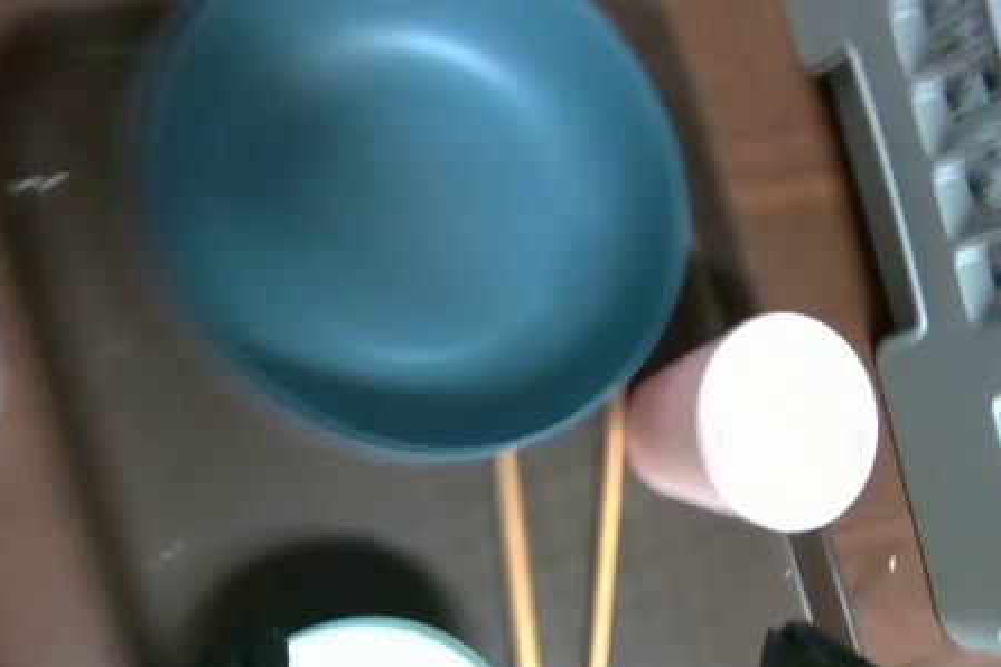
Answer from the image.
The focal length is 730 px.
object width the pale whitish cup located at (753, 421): 8.9 centimetres.
